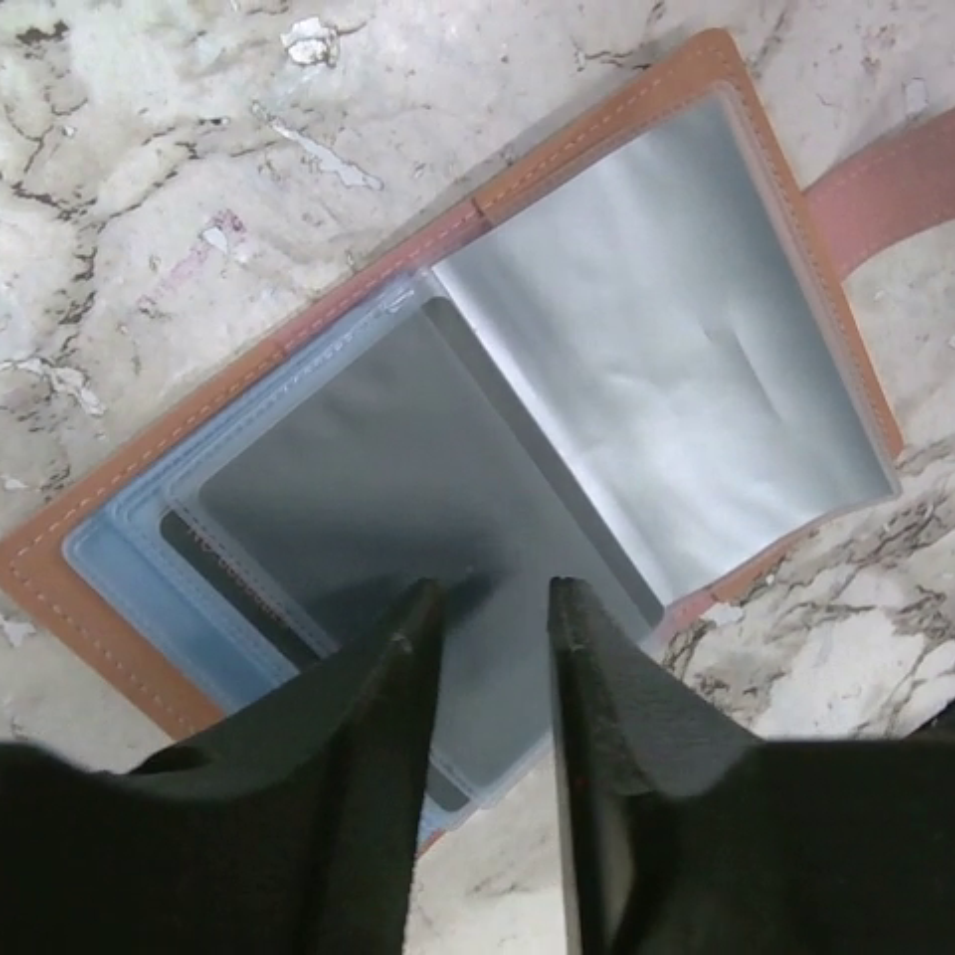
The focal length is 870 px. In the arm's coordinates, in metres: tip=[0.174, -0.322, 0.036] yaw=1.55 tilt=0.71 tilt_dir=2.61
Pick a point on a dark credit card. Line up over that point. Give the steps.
Dark credit card: at (365, 500)
Spot straight below the gripper: (470, 570)
Offset right in the picture ≈ -0.019 m
Offset up in the picture ≈ 0.016 m
Picture right, in the arm's axes = (cos(yaw), sin(yaw)) = (cos(1.55), sin(1.55)) = (0.021, 1.000)
Picture up, in the arm's axes = (-sin(yaw), cos(yaw)) = (-1.000, 0.021)
Move = offset right × picture right + offset up × picture up = -0.019 × (0.021, 1.000) + 0.016 × (-1.000, 0.021) = (-0.016, -0.019) m
New position = tip + move = (0.174, -0.322) + (-0.016, -0.019) = (0.158, -0.341) m
Distance to move = √((-0.016)² + (-0.019)²) = 0.025 m
Already lined up (within 0.02 m)? 0.025 ≥ 0.02, so no
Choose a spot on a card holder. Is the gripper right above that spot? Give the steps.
Card holder: at (661, 339)
Spot straight below the gripper: (470, 570)
Offset right in the picture ≈ 0.036 m
Offset up in the picture ≈ 0.041 m
Picture right, in the arm's axes = (cos(yaw), sin(yaw)) = (cos(1.55), sin(1.55)) = (0.021, 1.000)
Picture up, in the arm's axes = (-sin(yaw), cos(yaw)) = (-1.000, 0.021)
Move = offset right × picture right + offset up × picture up = 0.036 × (0.021, 1.000) + 0.041 × (-1.000, 0.021) = (-0.040, 0.037) m
New position = tip + move = (0.174, -0.322) + (-0.040, 0.037) = (0.134, -0.285) m
Distance to move = √((-0.040)² + 0.037²) = 0.054 m
Lined up (within 0.02 m)? 0.054 ≥ 0.02, so no
